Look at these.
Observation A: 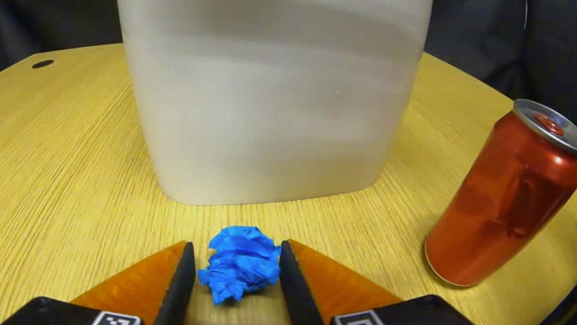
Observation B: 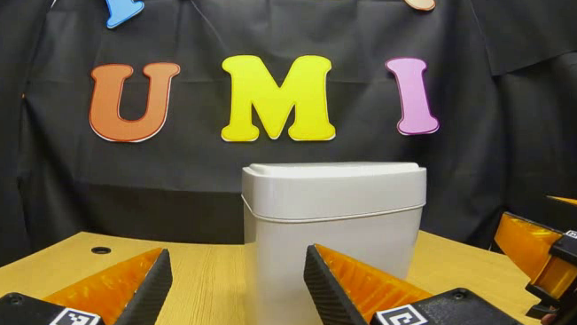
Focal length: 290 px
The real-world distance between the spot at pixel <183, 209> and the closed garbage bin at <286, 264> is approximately 59.3cm.
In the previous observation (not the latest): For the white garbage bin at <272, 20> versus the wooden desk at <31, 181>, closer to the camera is the white garbage bin.
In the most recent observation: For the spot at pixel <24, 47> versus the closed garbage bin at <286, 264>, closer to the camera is the closed garbage bin at <286, 264>.
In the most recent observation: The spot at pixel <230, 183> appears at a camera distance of 78.2cm.
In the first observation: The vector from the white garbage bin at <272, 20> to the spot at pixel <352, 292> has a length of 13.3cm.
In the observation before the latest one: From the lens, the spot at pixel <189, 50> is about 11.0cm away.
